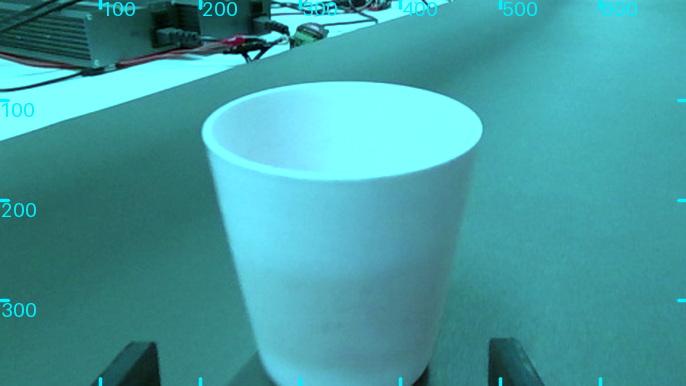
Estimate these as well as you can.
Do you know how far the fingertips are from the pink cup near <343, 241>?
Approximately 2.1 in.
